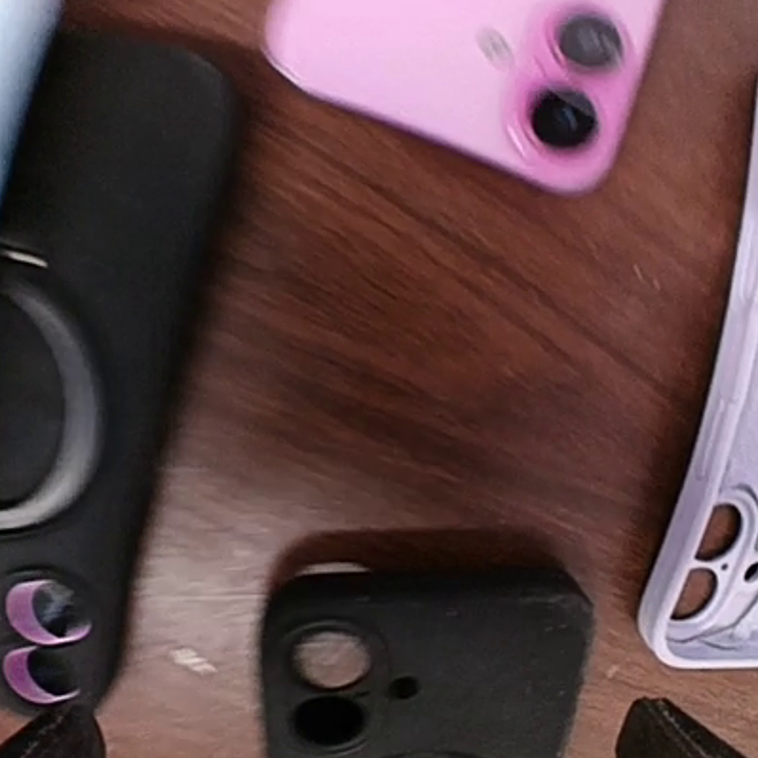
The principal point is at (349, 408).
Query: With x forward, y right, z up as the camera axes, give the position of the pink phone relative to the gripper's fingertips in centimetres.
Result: 1.7, 3.0, 12.1
